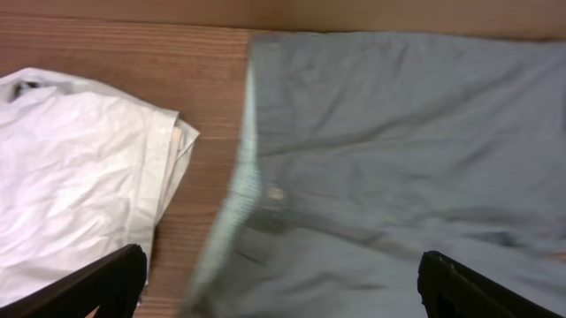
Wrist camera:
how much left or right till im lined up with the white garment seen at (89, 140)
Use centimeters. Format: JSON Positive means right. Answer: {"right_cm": -22.9}
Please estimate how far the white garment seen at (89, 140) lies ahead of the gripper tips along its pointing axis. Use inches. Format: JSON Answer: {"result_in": 9.5}
